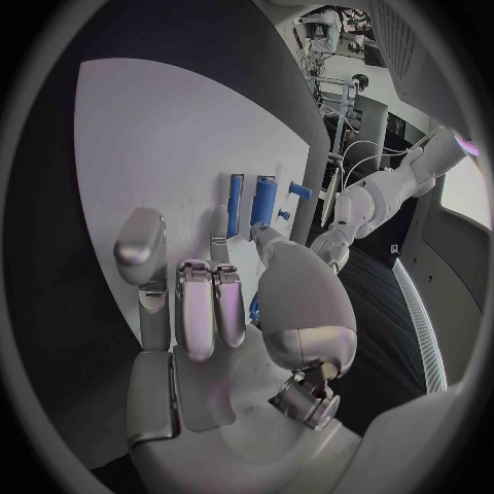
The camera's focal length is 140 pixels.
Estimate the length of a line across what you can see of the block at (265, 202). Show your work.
Real span ≈ 2.6 cm
Opposite edges: (253, 200), (274, 204)
Span in pixels = √((274 - 253)² + (204 - 200)²) = 21 px
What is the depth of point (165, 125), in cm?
7.2
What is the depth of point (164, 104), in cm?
6.5
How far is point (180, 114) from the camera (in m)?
0.08
